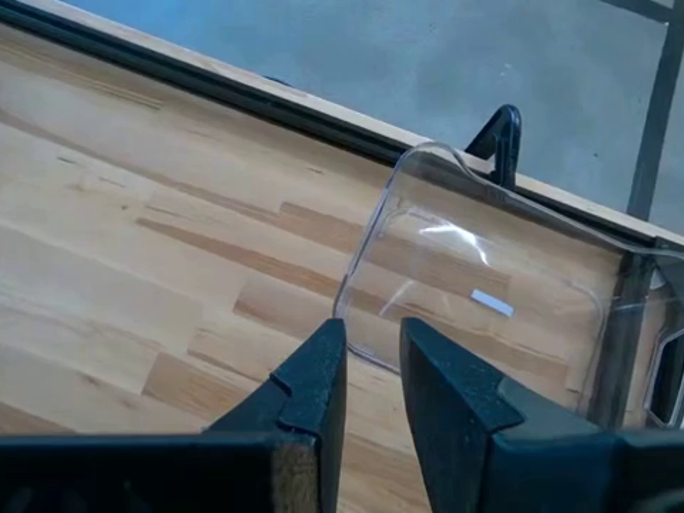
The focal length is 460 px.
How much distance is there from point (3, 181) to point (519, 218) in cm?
49.0

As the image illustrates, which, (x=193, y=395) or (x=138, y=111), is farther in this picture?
(x=138, y=111)

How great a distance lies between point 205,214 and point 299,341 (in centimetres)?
14.7

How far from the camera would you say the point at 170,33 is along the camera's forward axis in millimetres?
1428

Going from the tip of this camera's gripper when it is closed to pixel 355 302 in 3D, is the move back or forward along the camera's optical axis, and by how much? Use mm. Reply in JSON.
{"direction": "forward", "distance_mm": 312}

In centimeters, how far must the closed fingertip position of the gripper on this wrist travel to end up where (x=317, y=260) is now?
32.0

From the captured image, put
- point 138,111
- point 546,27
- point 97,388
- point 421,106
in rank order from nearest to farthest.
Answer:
point 97,388
point 138,111
point 421,106
point 546,27

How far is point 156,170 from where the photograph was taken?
432 mm

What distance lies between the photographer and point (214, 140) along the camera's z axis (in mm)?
445

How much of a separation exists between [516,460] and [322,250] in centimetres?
37.9

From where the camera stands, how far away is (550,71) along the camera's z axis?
1527mm

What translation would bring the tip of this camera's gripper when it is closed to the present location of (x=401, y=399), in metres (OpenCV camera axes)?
(0.044, 0.107, 0.296)

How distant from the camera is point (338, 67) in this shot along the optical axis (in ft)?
4.757

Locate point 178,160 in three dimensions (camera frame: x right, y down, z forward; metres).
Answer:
(-0.156, -0.092, 0.437)

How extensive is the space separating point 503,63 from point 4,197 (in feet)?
4.930

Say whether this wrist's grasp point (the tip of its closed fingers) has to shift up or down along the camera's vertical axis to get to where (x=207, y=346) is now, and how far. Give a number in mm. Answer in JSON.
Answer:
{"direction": "down", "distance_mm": 60}

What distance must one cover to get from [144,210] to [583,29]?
1.711m

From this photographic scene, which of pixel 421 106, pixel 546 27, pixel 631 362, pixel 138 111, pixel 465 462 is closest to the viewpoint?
pixel 465 462

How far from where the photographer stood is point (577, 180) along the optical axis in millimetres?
1432

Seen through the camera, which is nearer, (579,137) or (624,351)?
(624,351)

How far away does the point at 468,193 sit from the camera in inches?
17.79

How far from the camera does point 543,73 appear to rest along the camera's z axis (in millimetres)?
1522

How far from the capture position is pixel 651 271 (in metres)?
0.434

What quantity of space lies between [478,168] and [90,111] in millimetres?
380

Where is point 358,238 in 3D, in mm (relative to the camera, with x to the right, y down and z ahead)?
(15, -17, 436)

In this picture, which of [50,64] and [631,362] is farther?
[50,64]

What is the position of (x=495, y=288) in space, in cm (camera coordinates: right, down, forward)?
(14.4, 3.0, 43.7)
